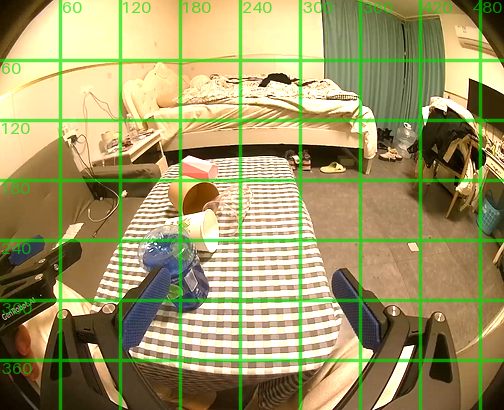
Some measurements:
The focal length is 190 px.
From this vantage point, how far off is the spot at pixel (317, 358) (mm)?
about 180 millimetres
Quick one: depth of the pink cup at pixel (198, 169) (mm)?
about 478 millimetres
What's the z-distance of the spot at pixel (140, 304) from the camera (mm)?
about 69 millimetres
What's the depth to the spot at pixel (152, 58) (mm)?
about 1431 millimetres
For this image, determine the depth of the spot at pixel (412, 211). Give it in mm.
about 1126 millimetres
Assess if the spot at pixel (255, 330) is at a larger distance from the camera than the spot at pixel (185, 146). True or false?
false
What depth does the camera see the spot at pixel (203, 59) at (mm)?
about 2128 millimetres
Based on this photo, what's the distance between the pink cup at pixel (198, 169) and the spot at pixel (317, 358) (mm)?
about 470 millimetres
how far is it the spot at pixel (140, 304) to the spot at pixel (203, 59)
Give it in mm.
about 3122 millimetres
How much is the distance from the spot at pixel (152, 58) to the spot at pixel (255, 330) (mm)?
about 2481 millimetres
